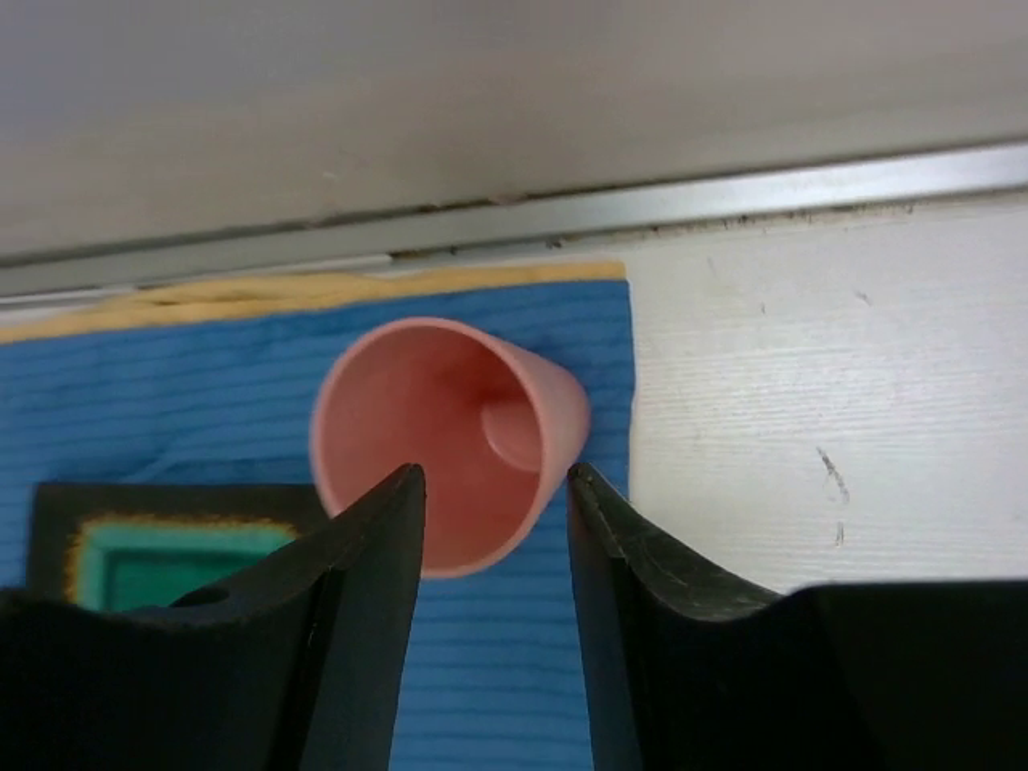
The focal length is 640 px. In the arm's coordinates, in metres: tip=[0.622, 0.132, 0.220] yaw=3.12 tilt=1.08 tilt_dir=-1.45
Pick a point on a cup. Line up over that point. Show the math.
Cup: pixel (442, 434)
Spot straight below the gripper: (546, 482)
Gap right in the picture ~ -0.062 m
Gap up in the picture ~ 0.026 m
Picture right, in the arm's axes = (cos(yaw), sin(yaw)) = (cos(3.12), sin(3.12)) = (-1.000, 0.022)
Picture up, in the arm's axes = (-sin(yaw), cos(yaw)) = (-0.022, -1.000)
Move = gap right * picture right + gap up * picture up = -0.062 * (-1.000, 0.022) + 0.026 * (-0.022, -1.000) = (0.061, -0.027) m
Target = tip + move = (0.622, 0.132) + (0.061, -0.027) = (0.683, 0.105) m
Distance to move = sqrt(0.061**2 + (-0.027)**2) = 0.067 m
Lined up to begin with (within 0.02 m)? 0.067 >= 0.02, so no
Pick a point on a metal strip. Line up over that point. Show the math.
Metal strip: pixel (643, 209)
Spot straight below the gripper: (546, 482)
Gap right in the picture ~ 0.030 m
Gap up in the picture ~ 0.146 m
Picture right, in the arm's axes = (cos(yaw), sin(yaw)) = (cos(3.12), sin(3.12)) = (-1.000, 0.022)
Picture up, in the arm's axes = (-sin(yaw), cos(yaw)) = (-0.022, -1.000)
Move = gap right * picture right + gap up * picture up = 0.030 * (-1.000, 0.022) + 0.146 * (-0.022, -1.000) = (-0.033, -0.145) m
Target = tip + move = (0.622, 0.132) + (-0.033, -0.145) = (0.589, -0.013) m
Distance to move = sqrt((-0.033)**2 + (-0.145)**2) = 0.149 m
Lined up to begin with (within 0.02 m)? 0.149 >= 0.02, so no
